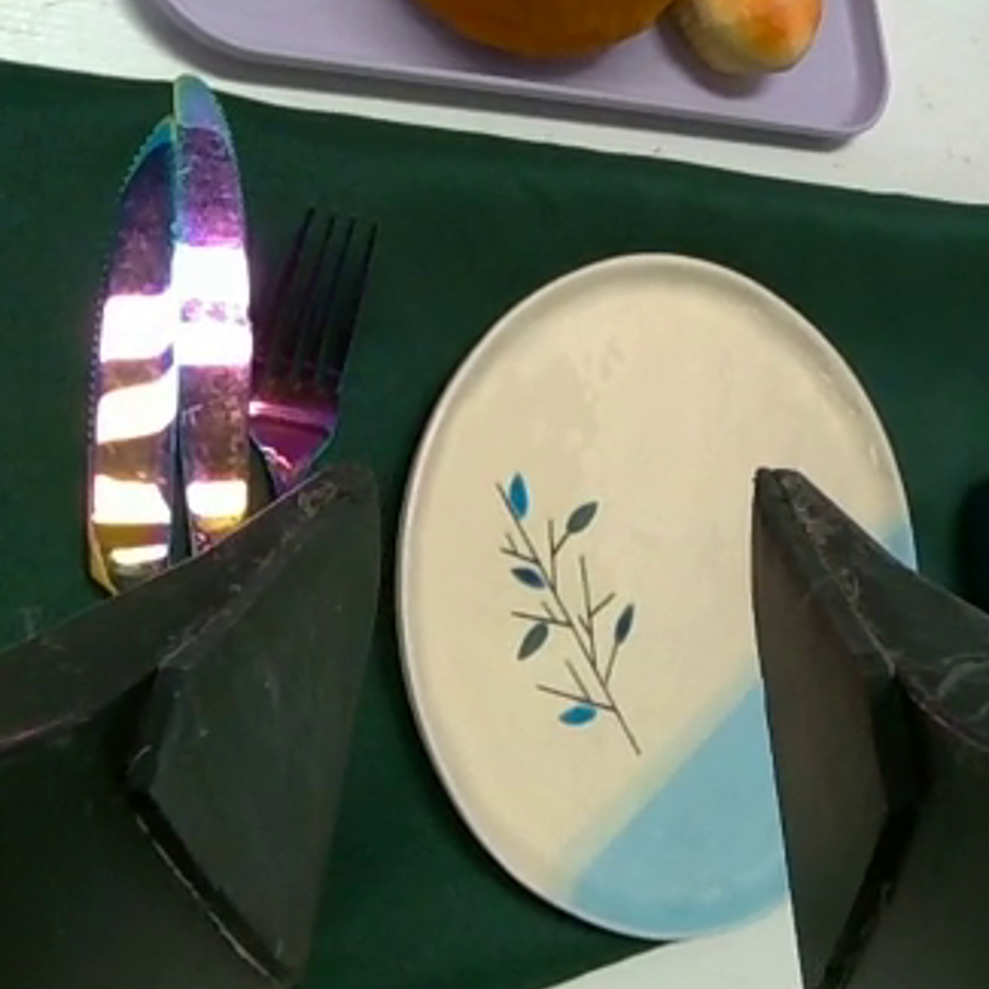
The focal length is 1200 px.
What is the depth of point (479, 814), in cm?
31.9
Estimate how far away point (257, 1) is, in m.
0.344
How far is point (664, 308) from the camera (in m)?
0.394
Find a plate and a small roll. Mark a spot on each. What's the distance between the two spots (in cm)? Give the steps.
Plate: at (576, 622), depth: about 35.3 cm
Small roll: at (753, 7), depth: about 42.0 cm
Offset in the image plane: about 21.0 cm
Depth offset = 42.0 - 35.3 = 6.7 cm
Straight-line distance = sqrt(offset in the image plane^2 + depth offset^2) = sqrt(21.0^2 + 6.7^2) = 22.0 cm
